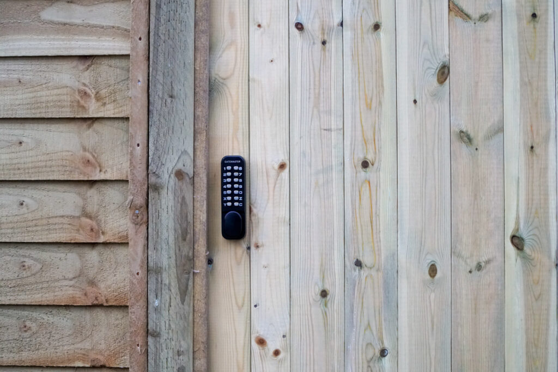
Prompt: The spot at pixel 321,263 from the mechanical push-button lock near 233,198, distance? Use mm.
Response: 233

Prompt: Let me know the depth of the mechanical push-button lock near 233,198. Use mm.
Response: 1113

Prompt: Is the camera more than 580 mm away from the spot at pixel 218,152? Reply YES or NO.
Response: YES

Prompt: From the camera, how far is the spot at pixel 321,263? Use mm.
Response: 1129

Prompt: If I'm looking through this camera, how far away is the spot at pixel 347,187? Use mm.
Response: 1131

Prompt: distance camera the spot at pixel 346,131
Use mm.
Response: 1135

